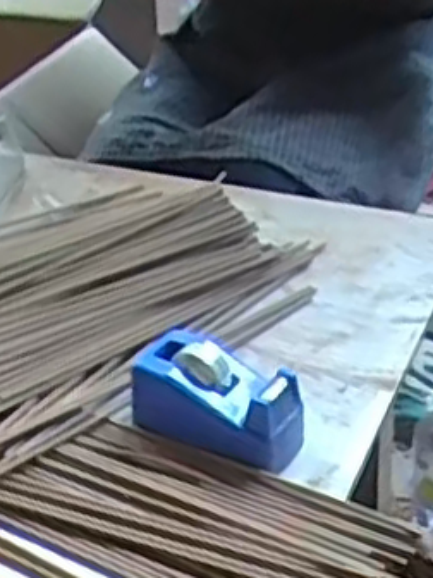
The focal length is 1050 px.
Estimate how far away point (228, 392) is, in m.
0.607
